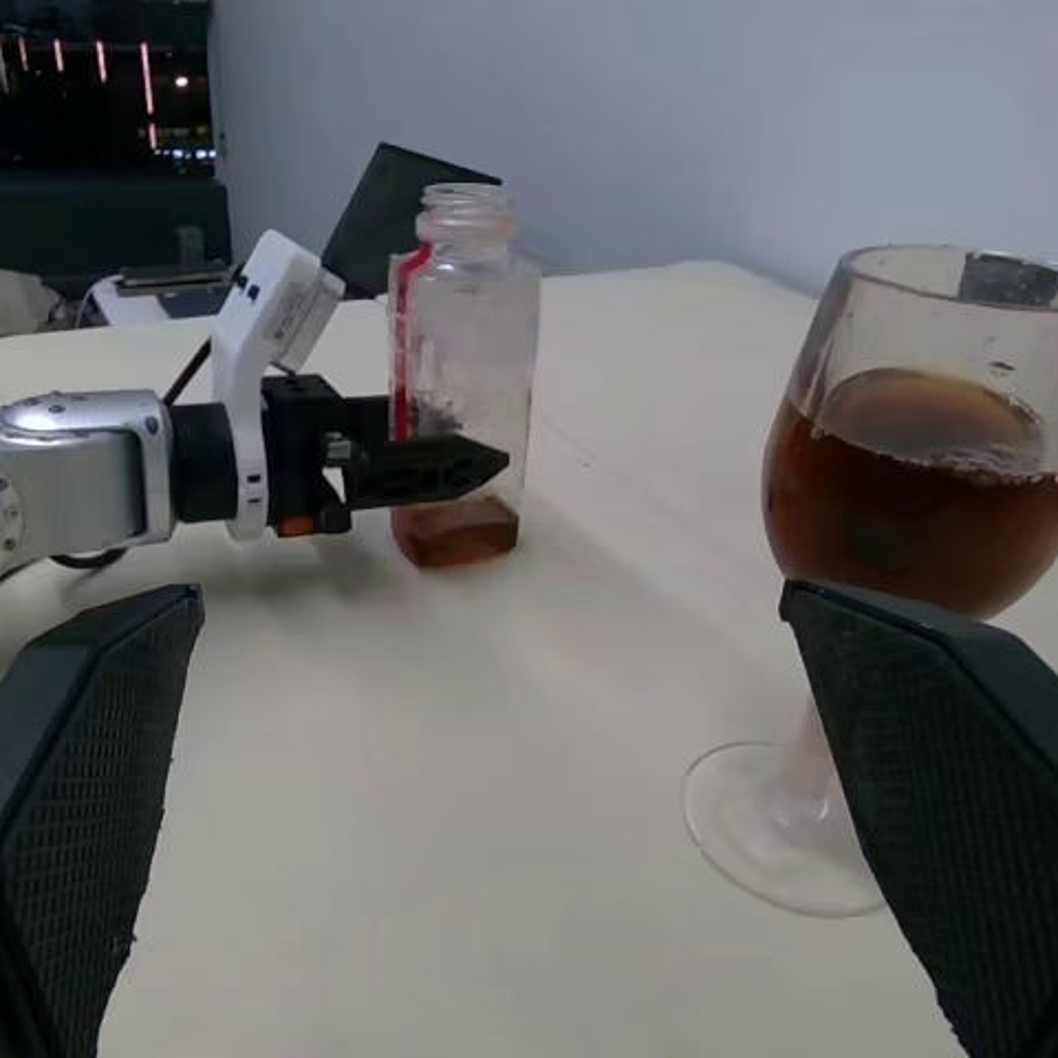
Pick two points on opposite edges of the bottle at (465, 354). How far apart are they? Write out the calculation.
Physical span ≈ 15.2 cm
Endpoints: (465, 186), (465, 563)
Apparent span = 563 - 186 = 377 px
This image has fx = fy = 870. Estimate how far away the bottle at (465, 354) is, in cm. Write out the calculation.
Distance = focal length · physical span / apparent span = 870 · 15.2 / 377 = 35.1 cm
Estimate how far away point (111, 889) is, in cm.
7.4
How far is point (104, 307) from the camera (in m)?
0.898
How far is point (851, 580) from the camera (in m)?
0.188
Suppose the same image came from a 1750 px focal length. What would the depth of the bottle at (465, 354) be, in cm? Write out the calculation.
Distance = focal length · physical span / apparent span = 1750 · 15.2 / 377 = 70.6 cm
